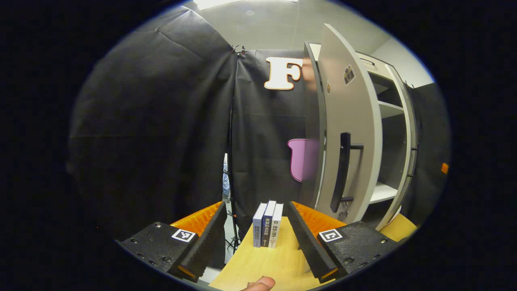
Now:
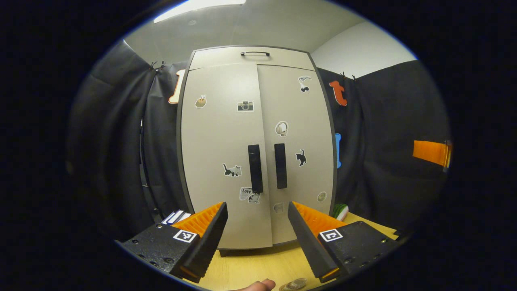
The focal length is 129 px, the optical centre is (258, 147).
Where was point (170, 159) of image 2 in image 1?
[263, 145]
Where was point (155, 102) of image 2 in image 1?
[244, 85]
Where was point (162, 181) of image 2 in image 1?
[248, 168]
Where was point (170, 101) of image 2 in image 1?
[266, 86]
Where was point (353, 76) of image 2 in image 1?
[412, 86]
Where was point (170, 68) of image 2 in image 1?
[255, 54]
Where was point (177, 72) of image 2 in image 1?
[267, 59]
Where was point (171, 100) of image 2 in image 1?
[267, 85]
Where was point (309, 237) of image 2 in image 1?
on the gripper
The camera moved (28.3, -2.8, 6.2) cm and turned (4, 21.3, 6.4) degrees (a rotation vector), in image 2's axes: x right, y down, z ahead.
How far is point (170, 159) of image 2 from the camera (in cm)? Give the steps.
Match in image 1: (263, 145)
Lens distortion: too large to triangulate
Depth ≈ 64.5 cm
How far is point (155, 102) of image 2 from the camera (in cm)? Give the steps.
Match in image 1: (244, 85)
Lens distortion: too large to triangulate
Depth ≈ 58.6 cm
